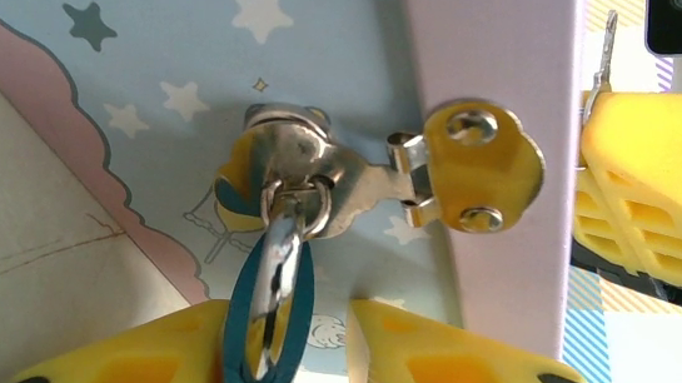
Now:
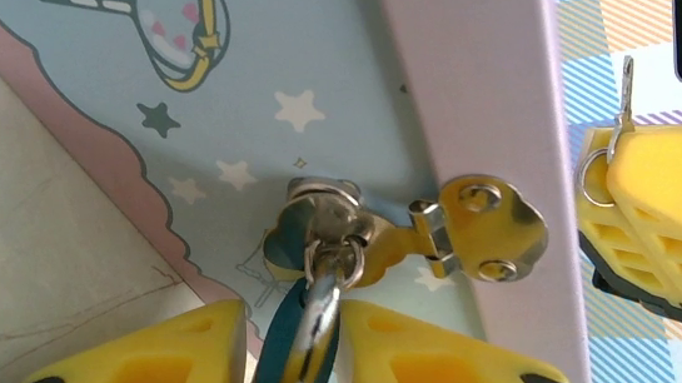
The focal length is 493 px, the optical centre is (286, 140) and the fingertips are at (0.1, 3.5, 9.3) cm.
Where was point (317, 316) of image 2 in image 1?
[276, 266]
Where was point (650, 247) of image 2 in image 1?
[616, 213]
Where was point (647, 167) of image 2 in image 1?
[623, 128]
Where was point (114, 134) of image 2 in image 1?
[37, 47]
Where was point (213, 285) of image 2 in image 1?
[158, 238]
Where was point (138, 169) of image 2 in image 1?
[67, 93]
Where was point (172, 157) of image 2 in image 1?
[107, 77]
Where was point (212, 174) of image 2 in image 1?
[155, 100]
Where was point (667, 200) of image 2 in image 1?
[641, 164]
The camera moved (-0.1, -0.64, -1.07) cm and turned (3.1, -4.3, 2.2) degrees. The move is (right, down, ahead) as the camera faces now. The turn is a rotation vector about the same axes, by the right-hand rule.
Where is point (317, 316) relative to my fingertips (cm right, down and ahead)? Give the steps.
Match in image 1: (276, 266)
Lens distortion: small
Without the rotation = (276, 266) rotated by (-3.1, 4.3, -2.2) degrees = (319, 295)
Disparity in y = 295 - 316 = -21 px
Pixels from centre = 295 - 140 = 155 px
Depth = (focal length * move down - pixels from centre * move ahead) / disparity = (493 * (-0.64) - 155 * (-1.07)) / (-21) = (-315.52 - (-165.85)) / (-21) = -149.67 / (-21) = 7.1 cm
Right of the camera = (x - centre x) * depth / focal length = (317 - 286) * 7.1 / 493 = 0.4 cm
Down from the camera = (y - centre y) * depth / focal length = (316 - 140) * 7.1 / 493 = 2.5 cm
From the fingertips = (right, down, depth) - fingertips = (0.4, 2.5, 7.1) - (0.1, 3.5, 9.3) = (0.3, -1.0, -2.2) cm
Would closing now pinch that exact spot? maybe
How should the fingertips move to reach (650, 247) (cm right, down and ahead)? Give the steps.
Match in image 1: (616, 213)
Lens distortion: small
Without the rotation = (616, 213) rotated by (-3.1, 4.3, -2.2) degrees = (679, 231)
Disparity in x = 679 - 650 = 29 px
Pixels from centre = 679 - 286 = 393 px
Depth = (focal length * move right - pixels from centre * move ahead) / disparity = (493 * (-0.1) - 393 * (-1.07)) / 29 = (-49.3 - (-420.51)) / 29 = 371.21 / 29 = 12.8 cm
Right of the camera ≈ 9.6 cm
Down from the camera ≈ 2.8 cm
From the fingertips = (right, down, depth) - fingertips = (9.6, 2.8, 12.8) - (0.1, 3.5, 9.3) = (9.5, -0.7, 3.5) cm
Would closing now pinch that exact spot? no
